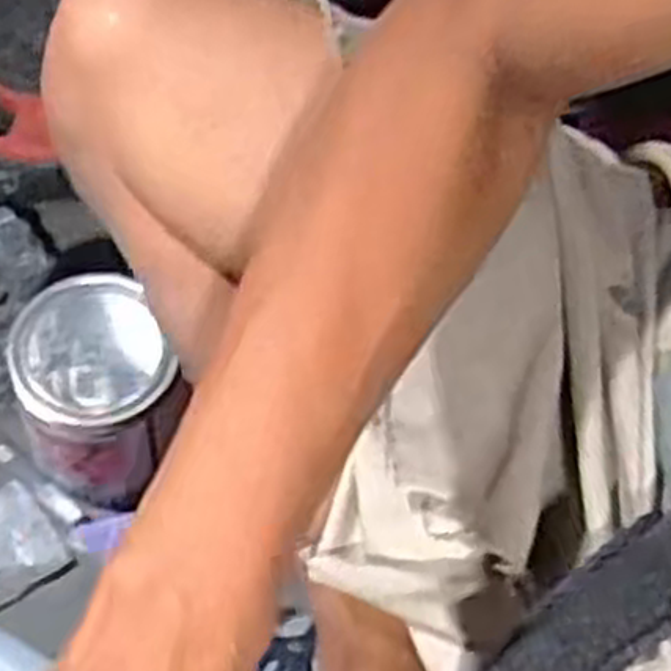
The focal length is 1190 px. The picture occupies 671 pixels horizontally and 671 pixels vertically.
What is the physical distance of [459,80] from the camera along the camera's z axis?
0.37 metres

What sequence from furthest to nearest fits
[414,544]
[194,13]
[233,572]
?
[414,544] → [194,13] → [233,572]

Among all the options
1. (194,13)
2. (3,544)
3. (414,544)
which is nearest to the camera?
(194,13)

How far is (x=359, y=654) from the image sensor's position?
2.014 ft

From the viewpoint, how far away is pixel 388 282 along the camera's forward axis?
37.8cm

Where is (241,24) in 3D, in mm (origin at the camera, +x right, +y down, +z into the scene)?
(-40, -133, 505)

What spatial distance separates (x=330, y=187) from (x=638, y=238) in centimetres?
18.8

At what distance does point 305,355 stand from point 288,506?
0.05 metres

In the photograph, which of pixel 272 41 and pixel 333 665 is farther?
pixel 333 665

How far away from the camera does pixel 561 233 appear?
0.50 meters

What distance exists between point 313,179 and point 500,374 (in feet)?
0.50

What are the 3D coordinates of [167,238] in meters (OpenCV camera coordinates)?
(-0.075, -0.044, 0.530)

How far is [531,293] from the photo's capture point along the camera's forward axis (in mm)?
503

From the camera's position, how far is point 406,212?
0.38 meters

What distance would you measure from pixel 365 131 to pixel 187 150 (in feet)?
0.45

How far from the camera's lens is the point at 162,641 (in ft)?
1.14

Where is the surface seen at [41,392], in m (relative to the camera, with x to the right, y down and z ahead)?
(-0.169, 0.032, 0.680)

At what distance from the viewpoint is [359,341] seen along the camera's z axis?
0.38 metres

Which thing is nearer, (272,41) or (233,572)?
(233,572)

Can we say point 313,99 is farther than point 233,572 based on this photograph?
Yes

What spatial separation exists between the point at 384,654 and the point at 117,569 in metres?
0.28

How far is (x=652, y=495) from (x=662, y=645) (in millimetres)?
52

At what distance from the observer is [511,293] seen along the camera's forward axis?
506mm
